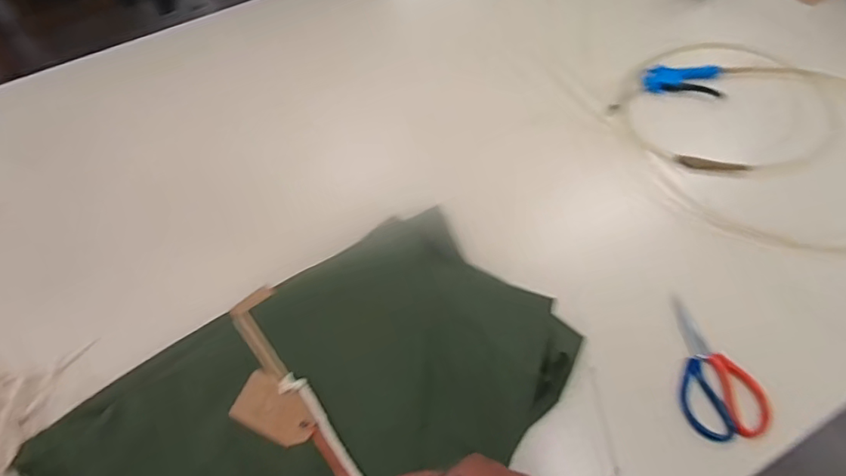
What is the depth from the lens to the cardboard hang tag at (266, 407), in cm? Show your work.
Edges: (241, 390), (313, 433)
Physical span across the line of sight ~ 9.7 cm
Apparent span = sqrt((313 - 241)**2 + (433 - 390)**2) = 84 px
Focal length ~ 540 px
Distance = focal length * physical span / apparent span = 540 * 9.7 / 84 = 62.4 cm
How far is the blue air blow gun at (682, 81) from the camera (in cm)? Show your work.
Edges: (642, 76), (720, 76)
Physical span across the line of sight ~ 14.1 cm
Apparent span = 720 - 642 = 78 px
Distance = focal length * physical span / apparent span = 540 * 14.1 / 78 = 97.6 cm
